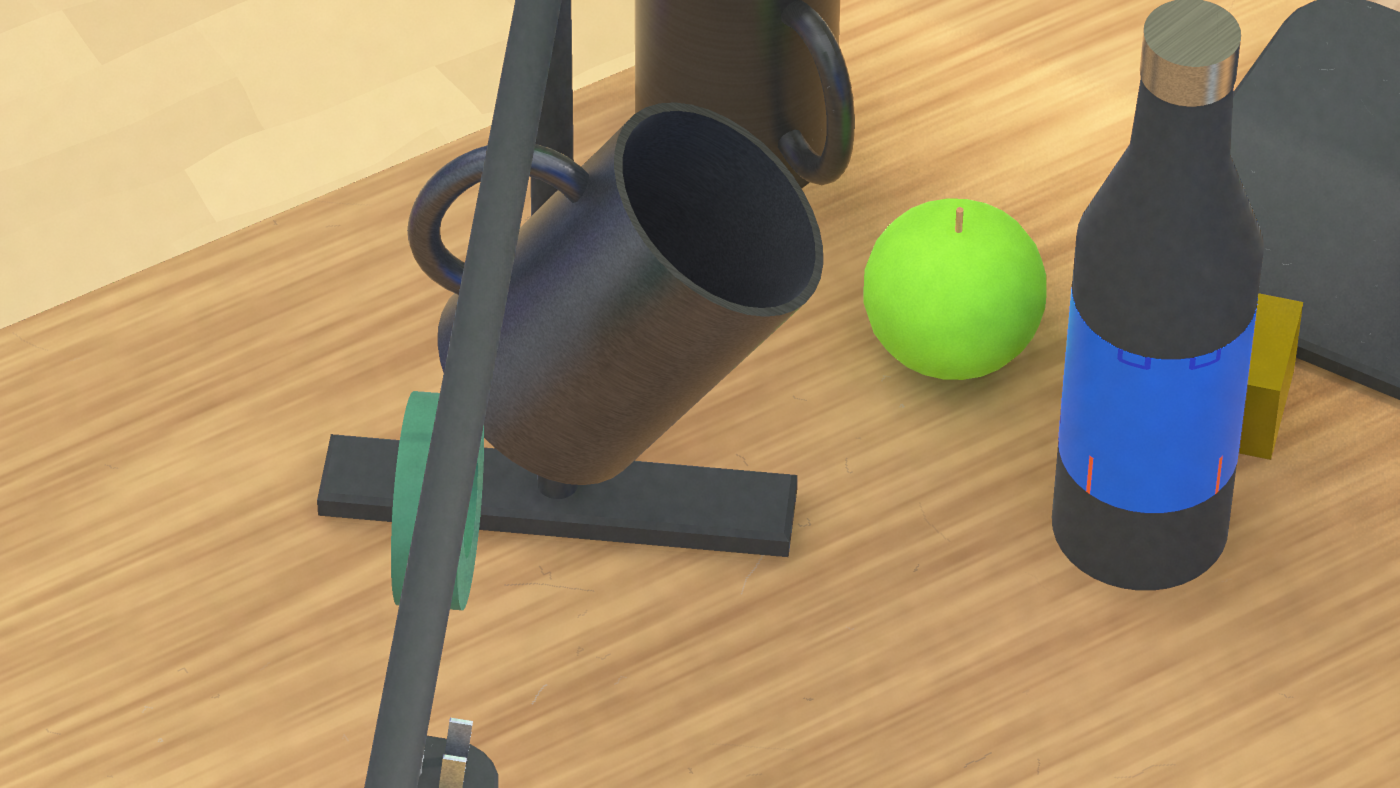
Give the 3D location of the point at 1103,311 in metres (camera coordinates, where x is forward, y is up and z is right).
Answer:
(1.689, 0.026, 0.129)

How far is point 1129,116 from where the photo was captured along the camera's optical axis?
1928mm

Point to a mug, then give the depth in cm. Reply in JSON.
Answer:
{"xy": [754, 73], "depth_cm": 184.8}

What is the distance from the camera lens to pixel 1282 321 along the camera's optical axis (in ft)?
5.946

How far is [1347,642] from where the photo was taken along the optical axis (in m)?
1.763

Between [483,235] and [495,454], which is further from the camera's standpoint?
[495,454]

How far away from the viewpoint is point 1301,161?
1.897 m

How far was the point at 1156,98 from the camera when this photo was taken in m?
1.633

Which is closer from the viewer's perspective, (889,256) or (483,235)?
(483,235)

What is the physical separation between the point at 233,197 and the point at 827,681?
130.6 cm

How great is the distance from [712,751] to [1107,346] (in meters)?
0.186

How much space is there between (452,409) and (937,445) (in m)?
0.378

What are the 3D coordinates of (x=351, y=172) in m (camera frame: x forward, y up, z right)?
(3.018, 0.126, -0.198)

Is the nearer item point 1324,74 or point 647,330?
point 647,330

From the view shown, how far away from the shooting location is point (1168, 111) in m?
1.633

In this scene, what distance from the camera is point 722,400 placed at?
1.834 meters

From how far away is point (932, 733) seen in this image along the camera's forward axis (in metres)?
1.736

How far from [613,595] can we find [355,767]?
11.1cm
